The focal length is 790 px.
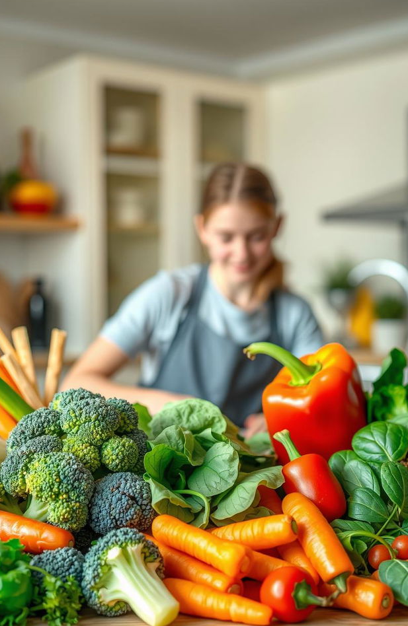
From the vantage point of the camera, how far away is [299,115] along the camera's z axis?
4476 millimetres

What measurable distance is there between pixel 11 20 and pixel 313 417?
3.29 meters

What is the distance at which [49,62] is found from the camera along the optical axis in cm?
400

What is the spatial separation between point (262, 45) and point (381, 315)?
63.6 inches

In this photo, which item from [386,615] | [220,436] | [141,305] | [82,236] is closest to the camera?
[386,615]

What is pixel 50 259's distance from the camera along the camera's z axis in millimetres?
3849

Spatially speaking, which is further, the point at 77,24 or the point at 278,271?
the point at 77,24

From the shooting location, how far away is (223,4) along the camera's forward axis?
11.5ft

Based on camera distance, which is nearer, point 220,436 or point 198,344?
point 220,436

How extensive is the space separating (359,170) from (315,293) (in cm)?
70

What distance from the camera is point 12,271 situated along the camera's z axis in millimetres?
3978

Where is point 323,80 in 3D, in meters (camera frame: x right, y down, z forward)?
(0.66, -1.29, 4.39)

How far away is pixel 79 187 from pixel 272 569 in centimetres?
303

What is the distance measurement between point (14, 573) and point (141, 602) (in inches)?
4.7

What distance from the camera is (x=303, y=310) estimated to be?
2.02m

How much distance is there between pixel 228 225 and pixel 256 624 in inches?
46.8

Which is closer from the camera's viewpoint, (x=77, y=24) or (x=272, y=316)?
(x=272, y=316)

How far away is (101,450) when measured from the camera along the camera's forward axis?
0.87 m

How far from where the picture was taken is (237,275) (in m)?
1.88

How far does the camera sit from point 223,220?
1.82m

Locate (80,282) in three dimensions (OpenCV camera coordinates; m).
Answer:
(-0.57, -0.14, 3.66)

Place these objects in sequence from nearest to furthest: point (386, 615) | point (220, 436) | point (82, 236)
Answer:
point (386, 615) → point (220, 436) → point (82, 236)

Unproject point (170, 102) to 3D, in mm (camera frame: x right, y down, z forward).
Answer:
(-163, -1043, 3915)
